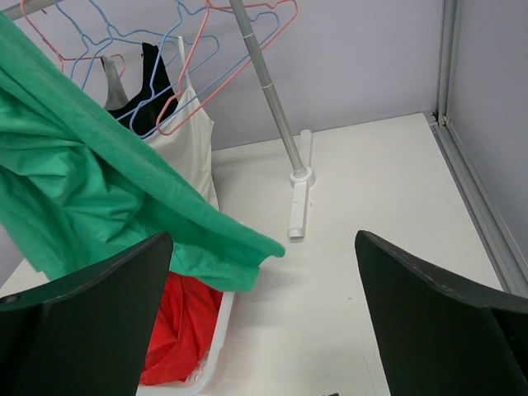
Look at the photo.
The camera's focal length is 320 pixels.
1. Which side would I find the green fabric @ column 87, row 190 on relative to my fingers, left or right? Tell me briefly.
Going by the photo, left.
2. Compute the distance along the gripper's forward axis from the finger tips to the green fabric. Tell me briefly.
Looks like 0.126 m.
